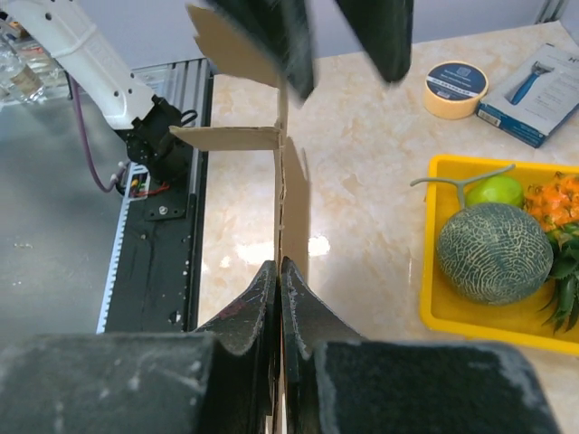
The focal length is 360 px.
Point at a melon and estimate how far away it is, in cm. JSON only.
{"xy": [495, 252], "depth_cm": 36.5}
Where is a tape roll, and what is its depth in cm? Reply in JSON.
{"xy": [454, 88], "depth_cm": 59.2}
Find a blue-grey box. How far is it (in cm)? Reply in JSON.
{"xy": [534, 83], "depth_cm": 58.0}
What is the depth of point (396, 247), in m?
0.51
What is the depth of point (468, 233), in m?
0.39
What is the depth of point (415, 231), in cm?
51.5
